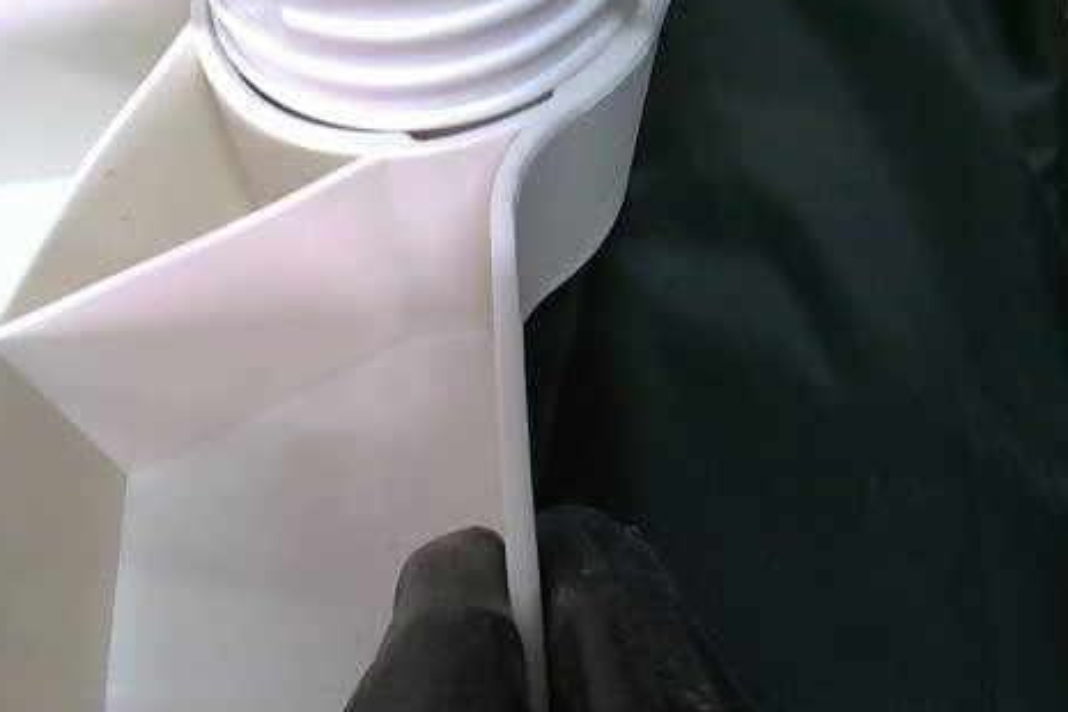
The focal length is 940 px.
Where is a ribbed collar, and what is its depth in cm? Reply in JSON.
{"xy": [430, 37], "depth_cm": 10.6}
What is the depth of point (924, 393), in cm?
12.7
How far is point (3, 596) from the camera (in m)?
0.121
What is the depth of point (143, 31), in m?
0.151
